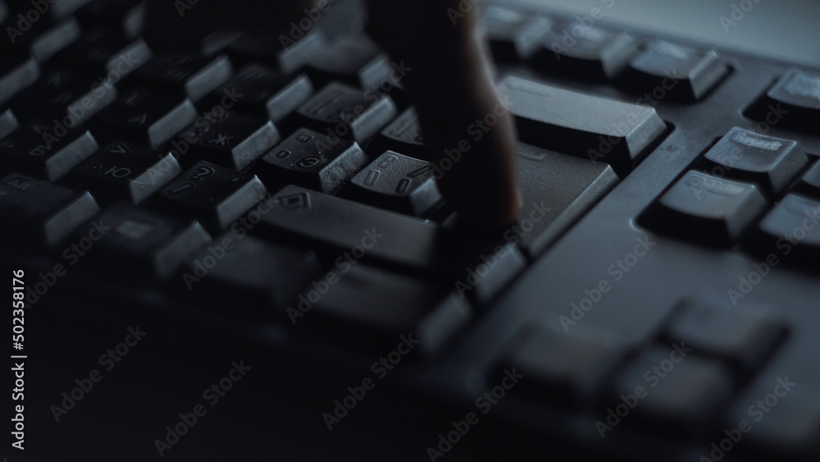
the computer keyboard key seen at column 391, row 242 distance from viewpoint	23.4 centimeters
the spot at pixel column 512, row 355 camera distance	21.0 centimeters
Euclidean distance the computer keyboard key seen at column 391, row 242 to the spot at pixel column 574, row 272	3.3 centimeters
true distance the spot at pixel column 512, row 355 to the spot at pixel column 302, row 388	3.7 centimeters
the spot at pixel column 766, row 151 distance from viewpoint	25.1 centimeters
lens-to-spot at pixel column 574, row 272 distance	23.1 centimeters
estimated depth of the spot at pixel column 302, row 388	22.2 centimeters
